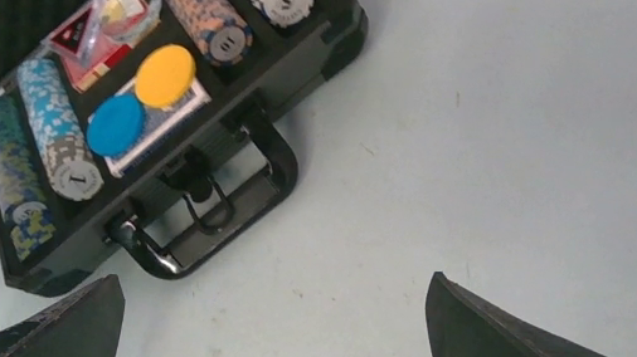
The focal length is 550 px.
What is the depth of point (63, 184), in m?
0.42
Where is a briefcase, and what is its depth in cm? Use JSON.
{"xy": [126, 45], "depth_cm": 44.2}
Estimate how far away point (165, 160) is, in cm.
38.3
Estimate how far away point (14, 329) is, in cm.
10.4
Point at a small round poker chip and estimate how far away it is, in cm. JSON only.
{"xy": [115, 122], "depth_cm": 40.2}
